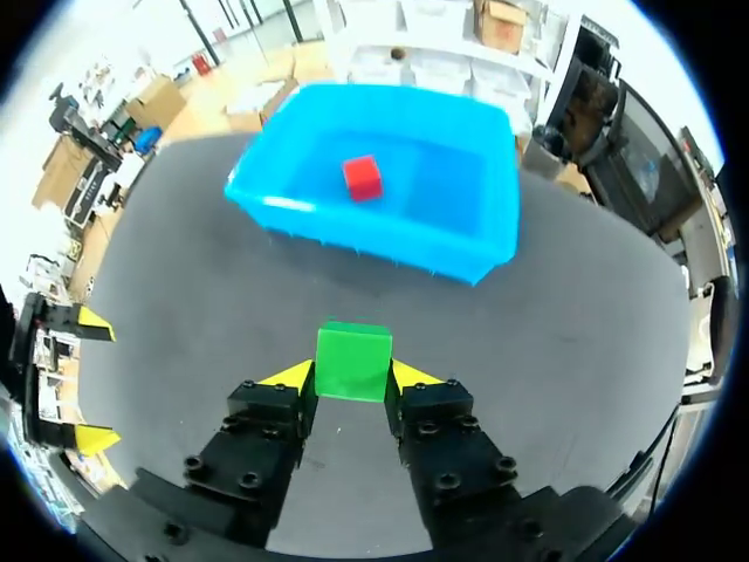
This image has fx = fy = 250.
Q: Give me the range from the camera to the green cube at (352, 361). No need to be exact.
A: That's 10 centimeters.
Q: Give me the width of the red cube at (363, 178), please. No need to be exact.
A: I'd estimate 3 centimeters.
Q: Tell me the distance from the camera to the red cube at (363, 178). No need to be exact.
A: Roughly 21 centimeters from the viewpoint.
